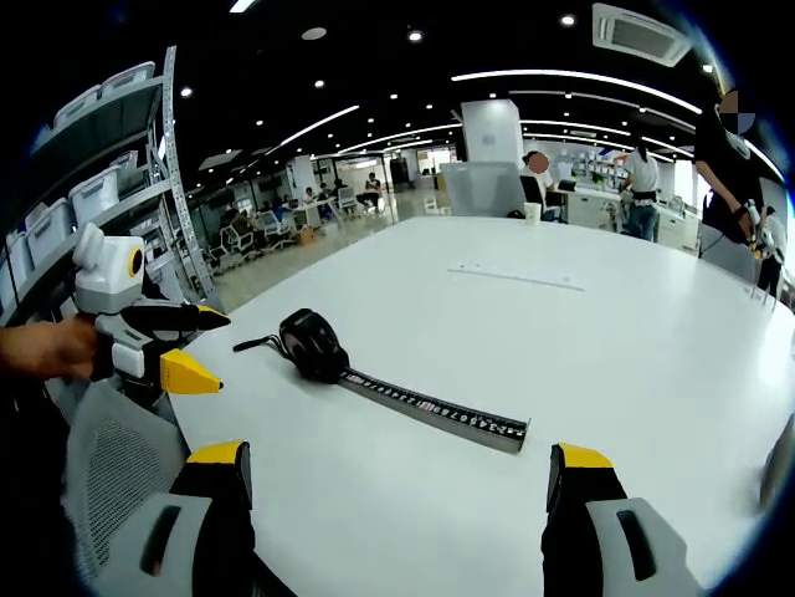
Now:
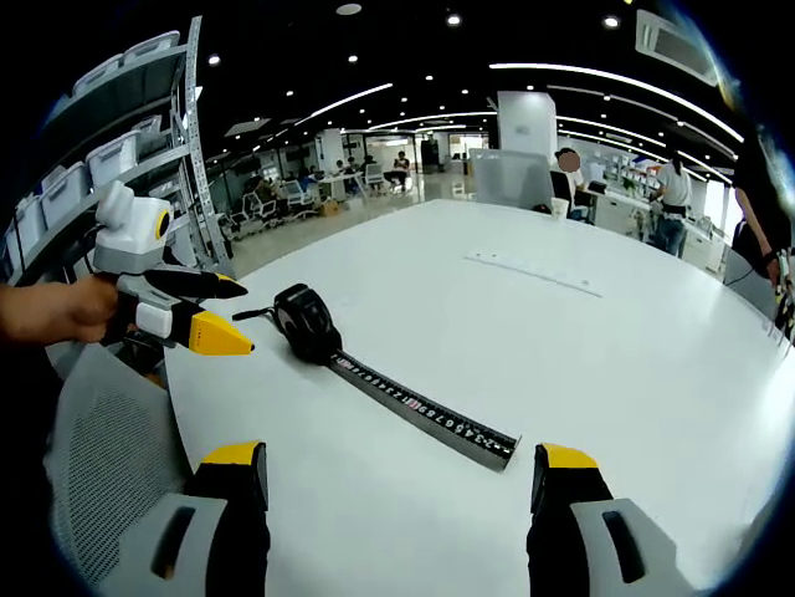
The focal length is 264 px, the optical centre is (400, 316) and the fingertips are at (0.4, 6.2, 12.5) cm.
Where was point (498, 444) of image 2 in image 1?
[511, 429]
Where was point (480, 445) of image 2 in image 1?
[494, 433]
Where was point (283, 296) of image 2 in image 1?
[290, 321]
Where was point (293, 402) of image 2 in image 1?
[305, 421]
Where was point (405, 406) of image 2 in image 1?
[419, 409]
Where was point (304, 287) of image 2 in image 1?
[309, 312]
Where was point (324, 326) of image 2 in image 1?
[332, 346]
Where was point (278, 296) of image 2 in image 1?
[285, 322]
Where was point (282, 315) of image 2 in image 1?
[290, 339]
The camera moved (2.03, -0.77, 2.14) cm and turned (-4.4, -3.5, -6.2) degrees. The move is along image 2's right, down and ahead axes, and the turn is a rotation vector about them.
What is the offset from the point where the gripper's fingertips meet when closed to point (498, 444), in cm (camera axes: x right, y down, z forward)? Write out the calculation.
In image 1: (511, 429)
Lens distortion: significant, but it mostly cancels in the depth
Without the rotation = (511, 429) rotated by (4.4, 3.5, 6.2) degrees = (515, 420)
Disparity in y = 420 - 444 = -24 px
Pixels from centre = 420 - 316 = 104 px
Depth = (focal length * move down - pixels from centre * move ahead) / disparity = (264 * (-0.77) - 104 * 2.14) / (-24) = (-203.28 - 222.56) / (-24) = -425.84 / (-24) = 17.7 cm
Right of the camera ~ 7.6 cm
Down from the camera ~ 9.9 cm
Offset = (right, down, depth) - fingertips = (7.6, 9.9, 17.7) - (0.4, 6.2, 12.5) = (7.2, 3.7, 5.2) cm
Is that point where the fingertips would close? no
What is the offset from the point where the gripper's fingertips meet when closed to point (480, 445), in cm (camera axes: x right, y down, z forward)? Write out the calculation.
In image 1: (494, 433)
Lens distortion: significant, but it mostly cancels in the depth
Without the rotation = (494, 433) rotated by (4.4, 3.5, 6.2) degrees = (497, 422)
Disparity in y = 422 - 445 = -23 px
Pixels from centre = 422 - 316 = 106 px
Depth = (focal length * move down - pixels from centre * move ahead) / disparity = (264 * (-0.77) - 106 * 2.14) / (-23) = (-203.28 - 226.84) / (-23) = -430.12 / (-23) = 18.7 cm
Right of the camera ~ 6.4 cm
Down from the camera ~ 10.4 cm
Offset = (right, down, depth) - fingertips = (6.4, 10.4, 18.7) - (0.4, 6.2, 12.5) = (6.0, 4.2, 6.2) cm
Is that point where the fingertips would close? no
